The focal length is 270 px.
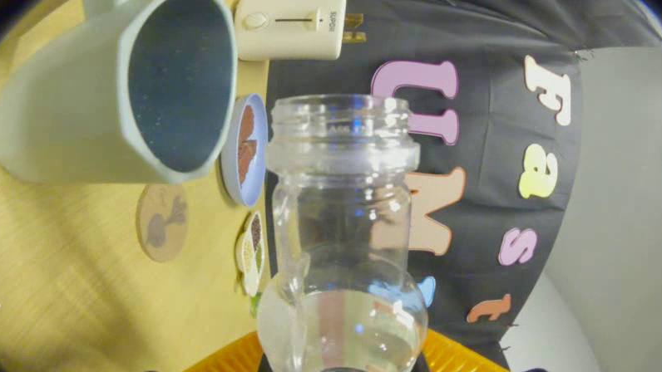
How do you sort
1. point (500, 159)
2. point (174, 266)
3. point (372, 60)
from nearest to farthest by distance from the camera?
point (174, 266) < point (372, 60) < point (500, 159)

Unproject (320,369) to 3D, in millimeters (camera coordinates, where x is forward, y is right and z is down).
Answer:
(70, -5, 68)

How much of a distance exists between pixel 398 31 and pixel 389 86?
250 mm

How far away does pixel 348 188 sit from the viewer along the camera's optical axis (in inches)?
2.75

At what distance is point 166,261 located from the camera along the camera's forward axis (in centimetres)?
19.5

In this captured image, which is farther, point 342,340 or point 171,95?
point 171,95

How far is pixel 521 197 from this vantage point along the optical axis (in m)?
0.96

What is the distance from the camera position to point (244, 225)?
44.2 cm

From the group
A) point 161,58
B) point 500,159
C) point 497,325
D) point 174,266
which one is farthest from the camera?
point 497,325

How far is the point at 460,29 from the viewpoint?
77.6 centimetres

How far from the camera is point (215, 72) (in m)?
0.11

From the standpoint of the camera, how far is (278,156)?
0.247 ft

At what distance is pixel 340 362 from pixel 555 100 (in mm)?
1435

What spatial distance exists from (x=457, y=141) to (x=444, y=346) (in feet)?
3.00

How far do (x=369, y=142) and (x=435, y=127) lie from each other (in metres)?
0.88

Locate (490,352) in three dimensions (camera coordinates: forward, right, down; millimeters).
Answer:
(957, 810, 954)

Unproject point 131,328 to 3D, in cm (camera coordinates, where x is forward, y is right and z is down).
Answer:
(12.3, -14.1, 10.4)

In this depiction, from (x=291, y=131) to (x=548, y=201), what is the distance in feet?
4.57

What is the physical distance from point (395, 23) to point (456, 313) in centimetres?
140.4

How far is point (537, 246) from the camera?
1.04 m

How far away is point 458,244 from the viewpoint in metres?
0.96
